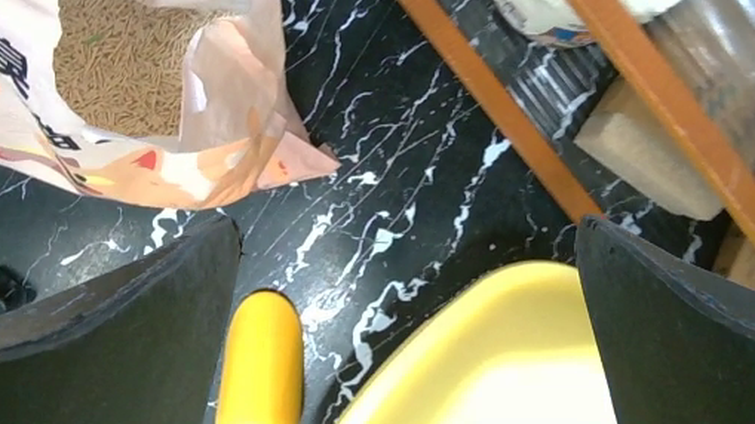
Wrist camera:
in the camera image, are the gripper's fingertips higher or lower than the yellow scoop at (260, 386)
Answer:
higher
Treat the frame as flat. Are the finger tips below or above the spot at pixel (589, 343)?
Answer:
above
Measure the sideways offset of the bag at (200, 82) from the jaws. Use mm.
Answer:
left: 83 mm
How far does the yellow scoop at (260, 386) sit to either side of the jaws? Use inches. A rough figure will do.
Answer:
left: 4 in
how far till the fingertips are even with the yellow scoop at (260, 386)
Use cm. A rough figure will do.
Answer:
approx. 6 cm
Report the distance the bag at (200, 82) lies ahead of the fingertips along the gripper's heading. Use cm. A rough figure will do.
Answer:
approx. 9 cm
